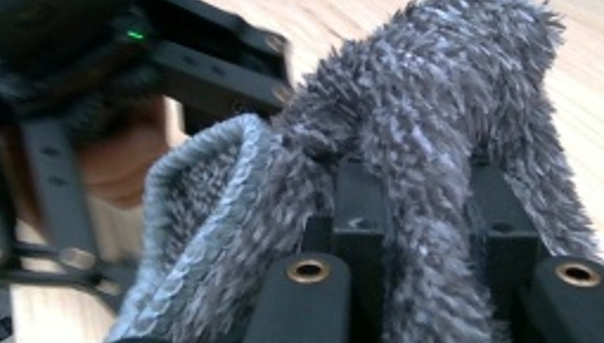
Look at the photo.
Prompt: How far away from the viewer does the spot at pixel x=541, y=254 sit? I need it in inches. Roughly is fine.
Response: 3

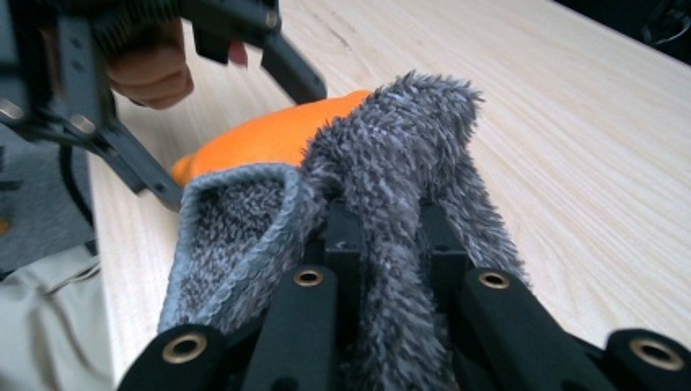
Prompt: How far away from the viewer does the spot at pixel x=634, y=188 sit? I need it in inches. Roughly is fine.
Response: 11

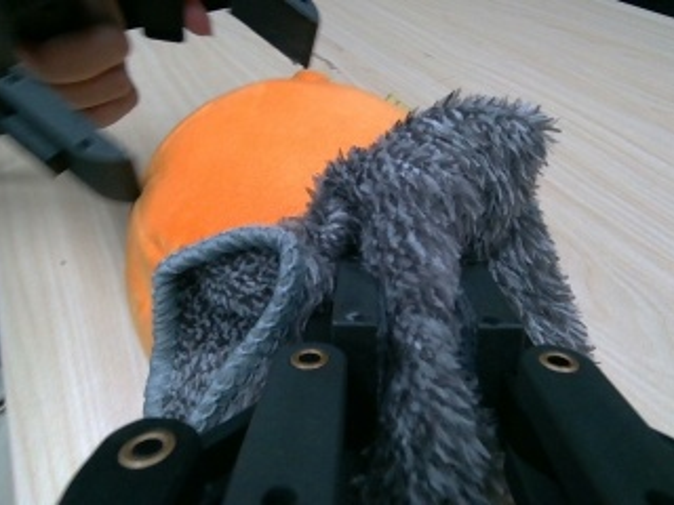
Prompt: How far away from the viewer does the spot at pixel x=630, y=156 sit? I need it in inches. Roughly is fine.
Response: 11

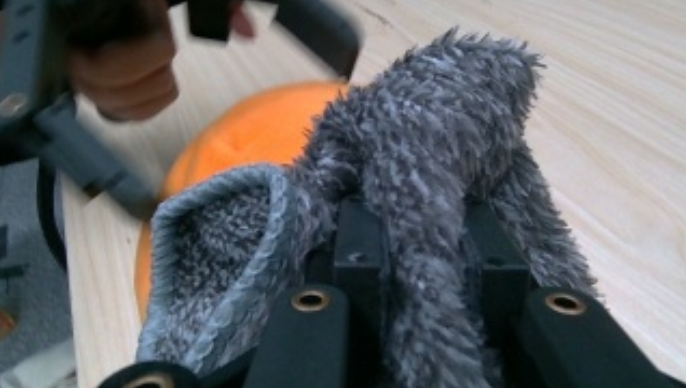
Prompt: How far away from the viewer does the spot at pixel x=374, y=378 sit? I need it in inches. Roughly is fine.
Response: 3

